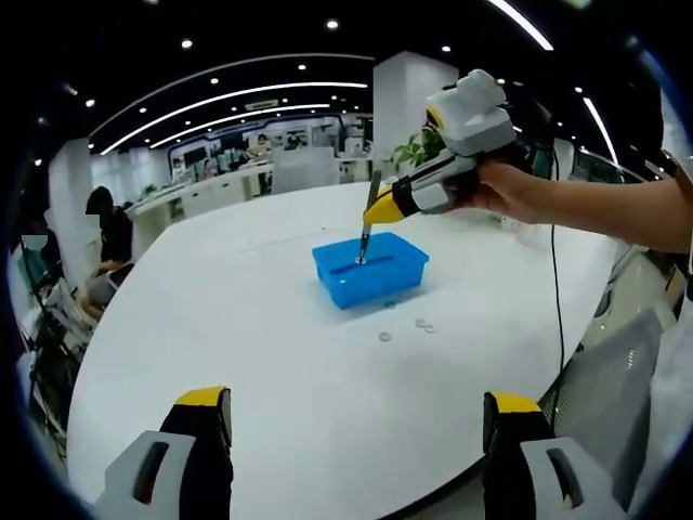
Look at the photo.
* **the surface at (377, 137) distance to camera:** 3.05 m
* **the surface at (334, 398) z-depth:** 0.22 m
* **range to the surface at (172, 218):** 2.65 m
